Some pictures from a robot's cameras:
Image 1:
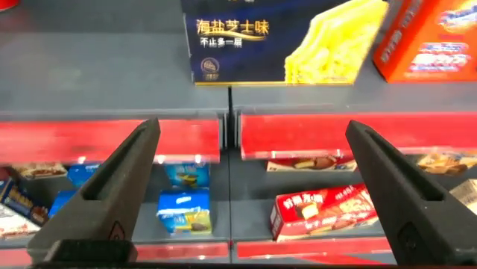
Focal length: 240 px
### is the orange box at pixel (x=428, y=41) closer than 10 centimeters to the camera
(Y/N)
N

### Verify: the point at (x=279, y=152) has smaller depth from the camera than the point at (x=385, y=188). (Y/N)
N

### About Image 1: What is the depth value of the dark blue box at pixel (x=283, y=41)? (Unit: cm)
20.7

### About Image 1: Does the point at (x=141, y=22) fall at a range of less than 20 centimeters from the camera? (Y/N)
N

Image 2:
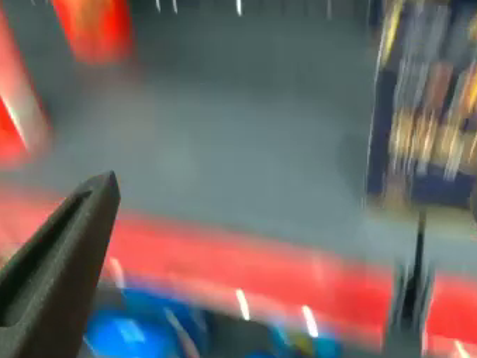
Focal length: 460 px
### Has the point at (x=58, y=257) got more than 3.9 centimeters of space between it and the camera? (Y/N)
Y

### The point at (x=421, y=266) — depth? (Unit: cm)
24.5

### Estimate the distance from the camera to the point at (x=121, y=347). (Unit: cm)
55.1

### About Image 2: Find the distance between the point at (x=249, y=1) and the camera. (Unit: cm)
53.5

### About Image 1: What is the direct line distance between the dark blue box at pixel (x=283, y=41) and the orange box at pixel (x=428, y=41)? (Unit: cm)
12.8

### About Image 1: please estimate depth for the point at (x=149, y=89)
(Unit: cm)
24.3

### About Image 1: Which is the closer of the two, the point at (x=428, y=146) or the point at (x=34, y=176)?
point at (x=428, y=146)

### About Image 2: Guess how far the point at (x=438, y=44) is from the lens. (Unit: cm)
20.8

